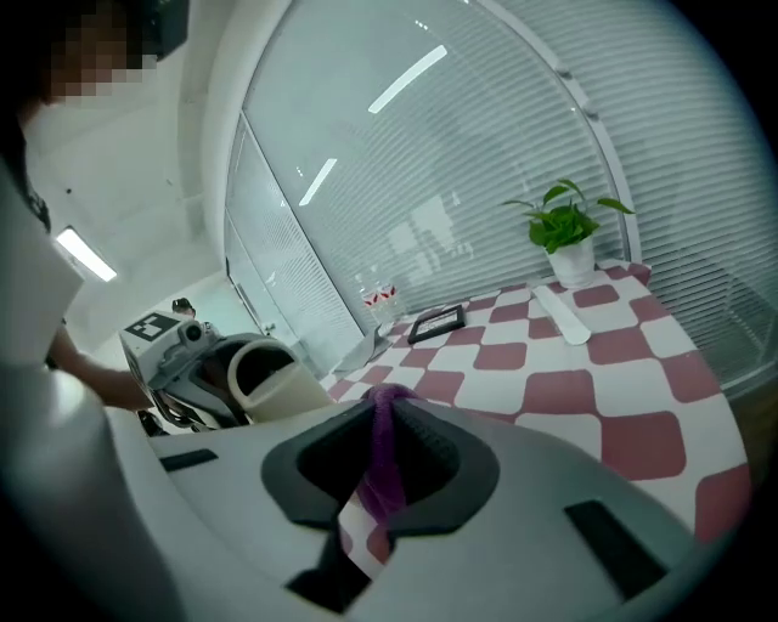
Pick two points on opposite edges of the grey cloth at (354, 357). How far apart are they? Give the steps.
Physical size ≈ 20.0 cm
Opposite edges: (333, 374), (382, 338)
Size in pixels = √((382 − 333)² + (374 − 338)²) = 61 px
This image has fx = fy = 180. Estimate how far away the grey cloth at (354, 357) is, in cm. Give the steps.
Distance from the camera = focal length × physical size / size in pixels = 180 × 20.0 / 61 = 59.0 cm
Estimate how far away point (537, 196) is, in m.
0.330
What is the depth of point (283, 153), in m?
0.689
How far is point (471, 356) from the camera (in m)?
0.309
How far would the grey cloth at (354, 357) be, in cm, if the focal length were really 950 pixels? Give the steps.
Distance from the camera = focal length × physical size / size in pixels = 950 × 20.0 / 61 = 311.5 cm
